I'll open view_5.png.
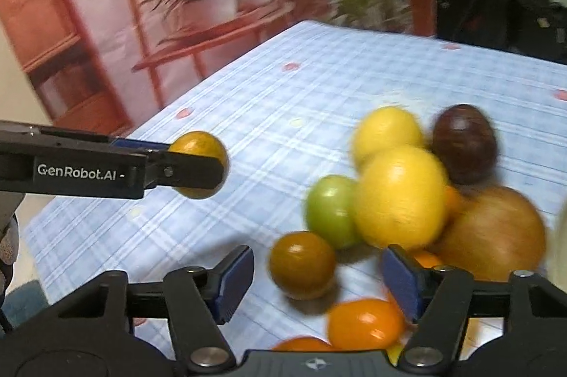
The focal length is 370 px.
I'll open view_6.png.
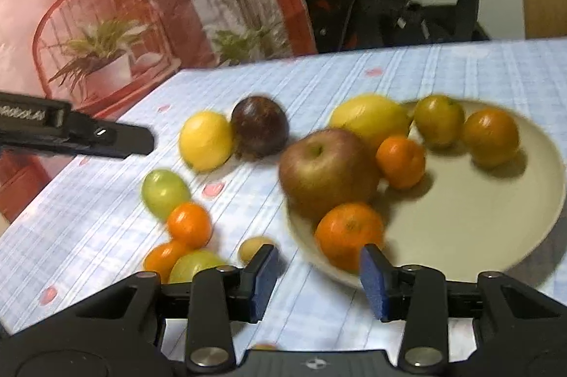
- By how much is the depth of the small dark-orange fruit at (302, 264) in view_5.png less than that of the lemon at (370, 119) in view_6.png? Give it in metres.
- 0.073 m
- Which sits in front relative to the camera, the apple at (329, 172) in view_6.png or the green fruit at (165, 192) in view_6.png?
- the apple
